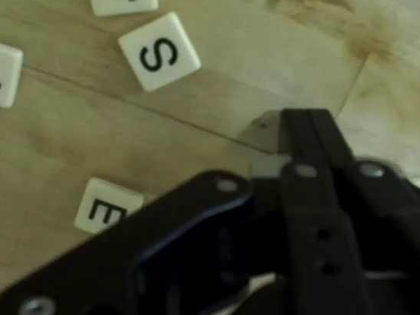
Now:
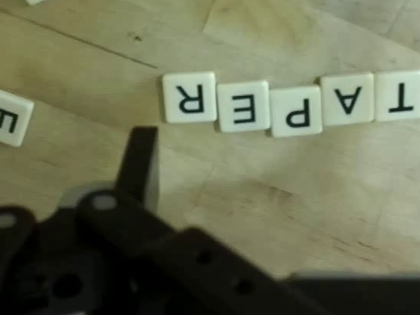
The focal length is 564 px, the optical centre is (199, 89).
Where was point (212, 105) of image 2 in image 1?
hidden
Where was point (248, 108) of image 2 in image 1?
hidden
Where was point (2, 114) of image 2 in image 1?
[109, 208]
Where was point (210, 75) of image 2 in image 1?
hidden
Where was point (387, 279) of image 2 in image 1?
on the gripper
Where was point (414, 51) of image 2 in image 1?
out of view
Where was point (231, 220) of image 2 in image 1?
out of view
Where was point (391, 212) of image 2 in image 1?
out of view
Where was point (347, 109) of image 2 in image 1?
out of view
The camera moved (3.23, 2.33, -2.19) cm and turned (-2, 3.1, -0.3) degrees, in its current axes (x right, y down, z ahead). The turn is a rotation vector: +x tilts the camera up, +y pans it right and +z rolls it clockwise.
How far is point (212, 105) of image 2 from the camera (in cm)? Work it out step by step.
Match in image 1: hidden, so can't triangulate
Estimated depth ≈ 20.6 cm
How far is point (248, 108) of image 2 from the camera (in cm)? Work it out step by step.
Match in image 1: hidden, so can't triangulate
Estimated depth ≈ 20.6 cm
